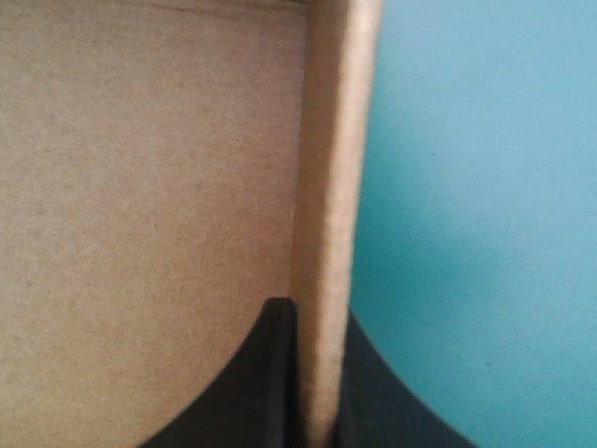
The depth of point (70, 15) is 16 centimeters.
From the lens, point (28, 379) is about 18 centimeters away.
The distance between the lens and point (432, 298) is 17 centimeters.
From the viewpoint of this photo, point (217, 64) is 16 centimeters away.
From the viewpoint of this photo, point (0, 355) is 18 centimeters away.
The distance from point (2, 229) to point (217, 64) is 9 centimeters.
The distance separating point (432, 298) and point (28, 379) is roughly 14 centimeters.
